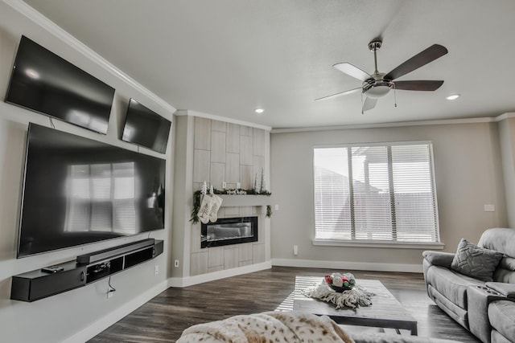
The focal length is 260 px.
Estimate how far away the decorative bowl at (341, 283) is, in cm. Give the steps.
Opposite edges: (325, 281), (355, 282)
True size across the view ≈ 28.9 cm
Size in the image = sqrt((355 - 325)^2 + (282 - 281)^2) = 30 px
Depth = focal length * true size / size in the image = 260 * 28.9 / 30 = 250.5 cm
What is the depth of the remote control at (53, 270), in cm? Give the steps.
Opposite edges: (41, 271), (64, 268)
True size across the view ≈ 17.7 cm
Size in the image = sqrt((64 - 41)^2 + (271 - 268)^2) = 23 px
Depth = focal length * true size / size in the image = 260 * 17.7 / 23 = 200.1 cm
